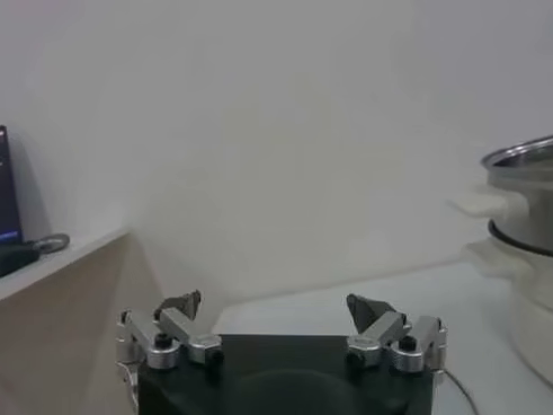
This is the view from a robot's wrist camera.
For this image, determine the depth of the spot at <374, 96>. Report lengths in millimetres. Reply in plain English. The spot at <374, 96> lies at roughly 651 mm from the camera.
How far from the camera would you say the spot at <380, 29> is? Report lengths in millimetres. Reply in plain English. From where the picture was taken, the spot at <380, 29> is about 634 mm away.
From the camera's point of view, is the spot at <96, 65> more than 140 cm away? no
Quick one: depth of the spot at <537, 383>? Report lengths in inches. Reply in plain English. The spot at <537, 383> sits 14.1 in from the camera.
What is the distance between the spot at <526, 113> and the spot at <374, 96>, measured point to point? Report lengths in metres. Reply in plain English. The spot at <374, 96> lies at a distance from the spot at <526, 113> of about 0.248 m.
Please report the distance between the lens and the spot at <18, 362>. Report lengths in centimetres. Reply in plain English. The distance from the camera to the spot at <18, 362> is 84.6 cm.
